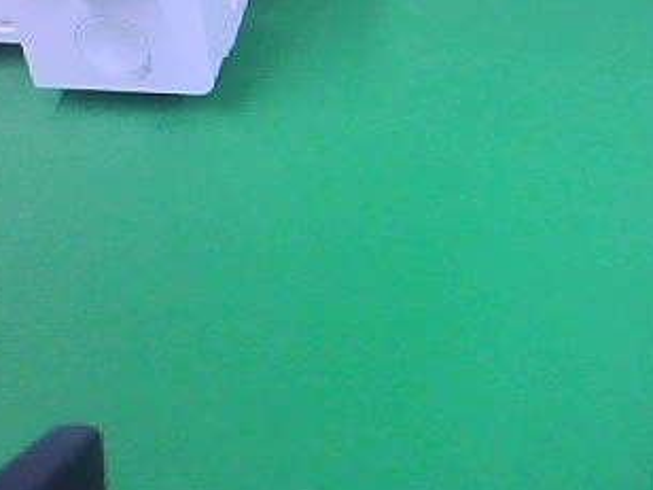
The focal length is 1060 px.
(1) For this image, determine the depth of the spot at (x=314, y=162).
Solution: 51.5 centimetres.
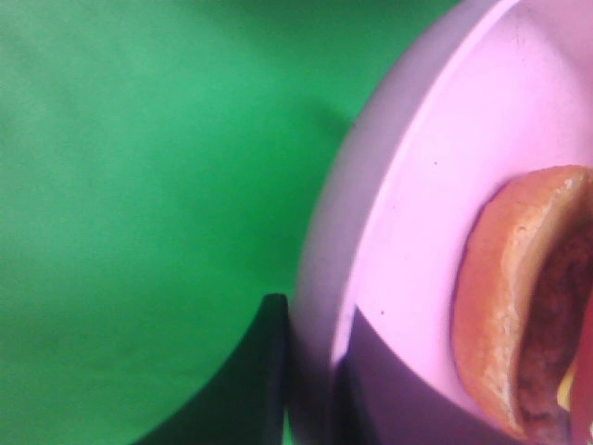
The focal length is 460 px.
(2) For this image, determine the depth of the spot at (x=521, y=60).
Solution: 15.4 centimetres.
